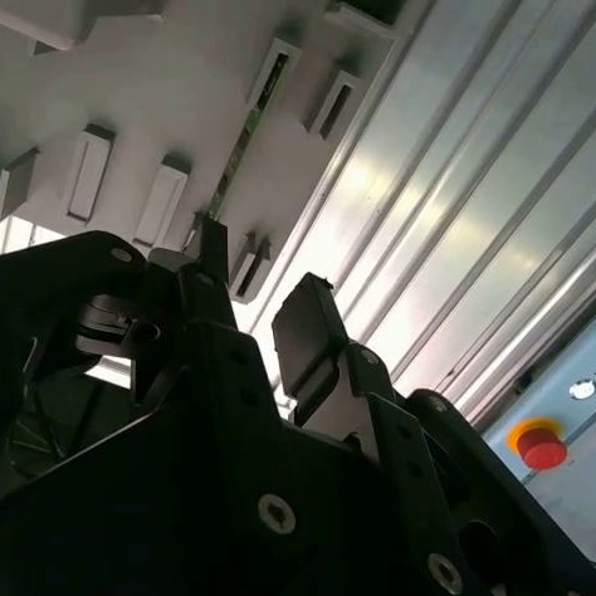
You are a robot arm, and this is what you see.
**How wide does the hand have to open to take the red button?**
2.7 centimetres.

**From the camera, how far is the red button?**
34.0 centimetres.

